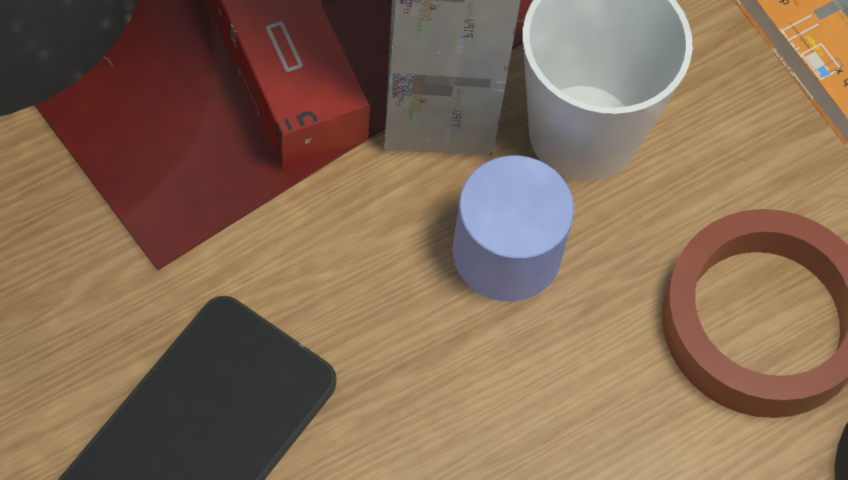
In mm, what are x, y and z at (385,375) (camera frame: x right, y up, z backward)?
(-19, -65, -1021)

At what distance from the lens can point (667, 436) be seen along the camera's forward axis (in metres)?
1.016

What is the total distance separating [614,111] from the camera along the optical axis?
98.4 cm

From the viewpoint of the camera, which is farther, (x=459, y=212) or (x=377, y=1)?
(x=377, y=1)

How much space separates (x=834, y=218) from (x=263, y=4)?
0.307 metres

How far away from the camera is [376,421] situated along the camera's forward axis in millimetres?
1011

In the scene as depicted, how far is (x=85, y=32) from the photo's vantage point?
1.048 meters

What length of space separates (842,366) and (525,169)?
0.584 ft

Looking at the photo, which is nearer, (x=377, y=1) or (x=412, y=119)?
(x=412, y=119)

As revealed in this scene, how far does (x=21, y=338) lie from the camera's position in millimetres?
1020

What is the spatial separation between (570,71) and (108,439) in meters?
0.299

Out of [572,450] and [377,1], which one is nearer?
[572,450]

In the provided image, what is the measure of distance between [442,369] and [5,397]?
8.23 inches

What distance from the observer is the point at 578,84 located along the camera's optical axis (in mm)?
1090

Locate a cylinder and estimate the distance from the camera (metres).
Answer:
[512, 228], 1.001 metres

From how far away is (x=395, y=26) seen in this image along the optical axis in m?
0.963

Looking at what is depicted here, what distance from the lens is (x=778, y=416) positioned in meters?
1.021

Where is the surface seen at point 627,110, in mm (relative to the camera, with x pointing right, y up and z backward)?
(95, 60, -984)
